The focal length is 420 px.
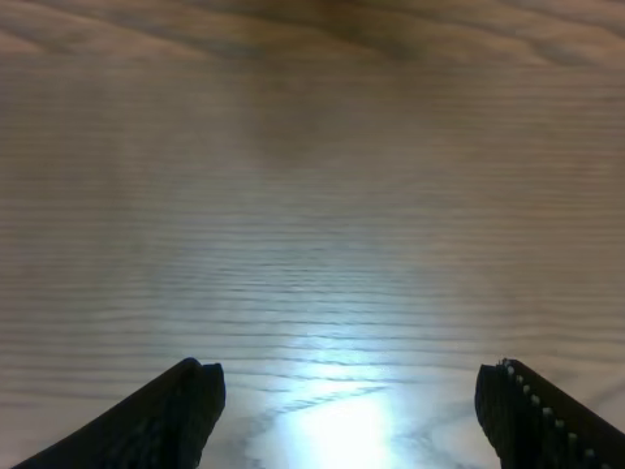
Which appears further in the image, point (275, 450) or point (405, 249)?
point (275, 450)

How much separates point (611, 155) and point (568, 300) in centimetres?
8.6

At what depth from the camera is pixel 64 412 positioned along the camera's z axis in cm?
24.1

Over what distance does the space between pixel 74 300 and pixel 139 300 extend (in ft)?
0.106

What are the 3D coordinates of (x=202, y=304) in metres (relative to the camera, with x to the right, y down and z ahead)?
(-0.058, 0.037, 0.231)

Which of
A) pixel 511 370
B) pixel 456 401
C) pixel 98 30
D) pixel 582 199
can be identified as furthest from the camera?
pixel 456 401

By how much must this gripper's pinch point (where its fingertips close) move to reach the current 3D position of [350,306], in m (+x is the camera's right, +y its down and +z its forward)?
(0.014, 0.006, 0.139)

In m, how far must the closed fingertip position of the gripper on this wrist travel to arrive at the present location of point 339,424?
0.171

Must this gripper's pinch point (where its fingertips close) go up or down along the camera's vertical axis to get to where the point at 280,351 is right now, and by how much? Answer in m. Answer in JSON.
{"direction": "down", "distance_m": 0.031}

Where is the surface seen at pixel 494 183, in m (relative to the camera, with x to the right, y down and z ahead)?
(0.099, -0.028, 0.223)

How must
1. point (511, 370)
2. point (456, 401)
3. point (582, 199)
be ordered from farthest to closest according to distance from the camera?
1. point (456, 401)
2. point (582, 199)
3. point (511, 370)

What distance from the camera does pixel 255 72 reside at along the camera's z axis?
0.210 metres

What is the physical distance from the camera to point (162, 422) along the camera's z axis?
0.077 meters

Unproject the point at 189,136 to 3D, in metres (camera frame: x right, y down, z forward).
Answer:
(-0.060, -0.048, 0.215)

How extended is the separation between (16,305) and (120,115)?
11.1 cm

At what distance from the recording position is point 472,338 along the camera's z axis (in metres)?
0.239

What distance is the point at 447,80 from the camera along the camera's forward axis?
0.695ft

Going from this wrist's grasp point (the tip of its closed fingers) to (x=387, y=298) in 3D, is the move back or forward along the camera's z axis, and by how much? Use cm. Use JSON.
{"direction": "forward", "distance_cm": 13.9}

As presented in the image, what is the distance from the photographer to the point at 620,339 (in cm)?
24.2

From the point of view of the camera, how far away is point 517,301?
0.773 feet

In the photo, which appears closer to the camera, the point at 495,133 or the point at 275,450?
the point at 495,133

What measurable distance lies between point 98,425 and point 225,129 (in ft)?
0.552

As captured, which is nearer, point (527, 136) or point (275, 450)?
point (527, 136)

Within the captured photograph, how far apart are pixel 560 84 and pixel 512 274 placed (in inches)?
4.20

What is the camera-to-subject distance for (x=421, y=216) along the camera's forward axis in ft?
0.738

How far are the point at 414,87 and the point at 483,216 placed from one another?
0.259 ft

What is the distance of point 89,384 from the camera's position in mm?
238
